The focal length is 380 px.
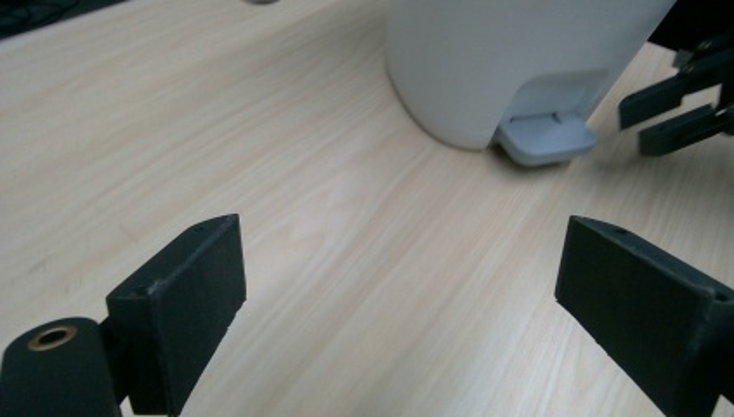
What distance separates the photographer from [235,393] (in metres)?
0.181

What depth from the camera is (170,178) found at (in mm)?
258

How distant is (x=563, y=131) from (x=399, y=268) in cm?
16.5

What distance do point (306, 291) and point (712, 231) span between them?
0.949ft

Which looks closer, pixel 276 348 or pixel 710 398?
pixel 710 398

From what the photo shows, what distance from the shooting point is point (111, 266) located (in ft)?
0.703

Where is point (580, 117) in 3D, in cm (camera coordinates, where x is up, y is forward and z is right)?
(7.2, 29.4, 16.8)

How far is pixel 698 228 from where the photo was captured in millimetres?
269

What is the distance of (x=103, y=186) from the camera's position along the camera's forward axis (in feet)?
0.815

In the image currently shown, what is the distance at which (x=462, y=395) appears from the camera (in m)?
0.188

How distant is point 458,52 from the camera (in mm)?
255

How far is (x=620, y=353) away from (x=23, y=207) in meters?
0.311

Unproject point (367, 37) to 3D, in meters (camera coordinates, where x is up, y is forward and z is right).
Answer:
(0.180, 0.396, 0.000)

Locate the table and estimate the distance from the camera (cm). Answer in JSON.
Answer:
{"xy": [330, 226], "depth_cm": 24.5}

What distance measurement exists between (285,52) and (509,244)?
273 millimetres

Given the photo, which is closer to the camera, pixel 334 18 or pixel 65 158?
pixel 65 158

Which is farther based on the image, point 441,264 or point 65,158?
point 65,158

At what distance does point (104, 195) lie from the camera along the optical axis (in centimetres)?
24.5
